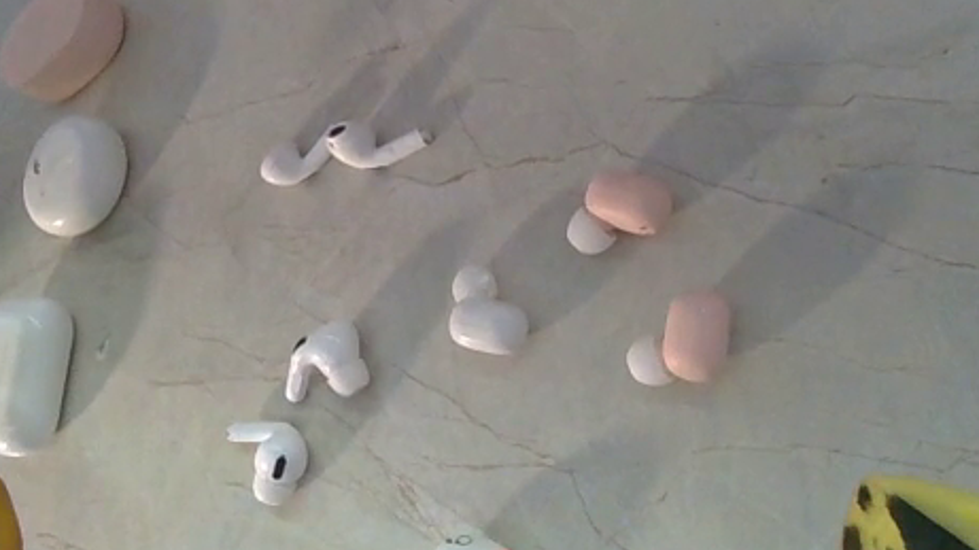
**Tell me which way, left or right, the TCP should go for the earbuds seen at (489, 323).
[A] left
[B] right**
B

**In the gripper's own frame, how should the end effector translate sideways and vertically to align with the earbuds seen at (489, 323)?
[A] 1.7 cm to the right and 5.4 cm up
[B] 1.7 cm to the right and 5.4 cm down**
B

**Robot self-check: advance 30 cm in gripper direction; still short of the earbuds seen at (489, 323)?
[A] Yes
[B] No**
B

